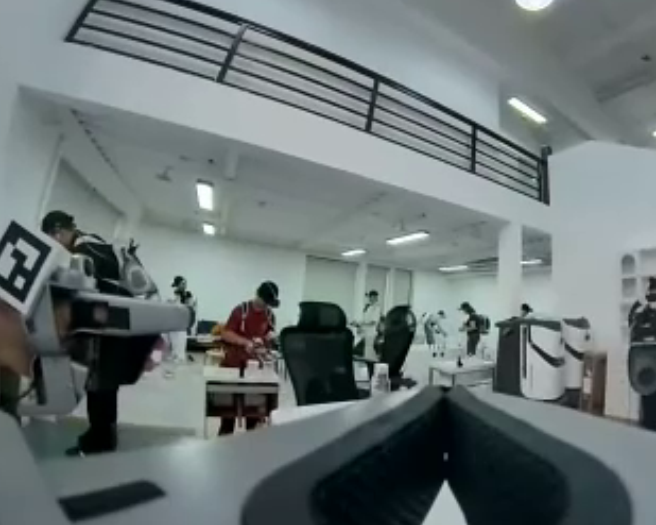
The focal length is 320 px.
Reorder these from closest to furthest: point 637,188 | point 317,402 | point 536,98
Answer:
point 317,402 → point 637,188 → point 536,98

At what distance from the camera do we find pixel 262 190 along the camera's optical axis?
14.355ft

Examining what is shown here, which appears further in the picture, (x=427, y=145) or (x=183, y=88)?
(x=427, y=145)

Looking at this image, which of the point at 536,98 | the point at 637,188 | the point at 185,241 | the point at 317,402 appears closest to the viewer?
the point at 317,402

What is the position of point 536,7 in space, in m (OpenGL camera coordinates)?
(2.371, 3.275, -2.675)

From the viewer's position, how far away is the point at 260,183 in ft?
13.719

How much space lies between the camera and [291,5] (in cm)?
317.6

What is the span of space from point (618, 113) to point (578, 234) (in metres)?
4.410

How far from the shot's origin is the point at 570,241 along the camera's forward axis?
11.416ft

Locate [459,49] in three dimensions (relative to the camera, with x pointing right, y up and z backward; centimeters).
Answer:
(173.6, 314.8, -379.6)

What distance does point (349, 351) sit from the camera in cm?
197.0

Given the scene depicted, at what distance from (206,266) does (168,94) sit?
17.086ft

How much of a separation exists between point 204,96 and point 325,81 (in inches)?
52.87

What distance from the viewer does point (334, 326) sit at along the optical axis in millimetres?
1977

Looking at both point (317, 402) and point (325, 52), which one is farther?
point (325, 52)

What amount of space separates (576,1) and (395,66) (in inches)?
127.54

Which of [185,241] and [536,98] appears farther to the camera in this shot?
[185,241]

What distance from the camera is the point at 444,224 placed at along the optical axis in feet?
15.700

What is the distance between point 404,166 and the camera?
3.158 m

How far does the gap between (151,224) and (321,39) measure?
5.533 metres

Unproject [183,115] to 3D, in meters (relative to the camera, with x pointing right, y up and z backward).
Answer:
(-1.243, 1.144, -2.547)

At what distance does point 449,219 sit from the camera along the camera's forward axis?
4576 mm

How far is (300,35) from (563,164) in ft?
13.261
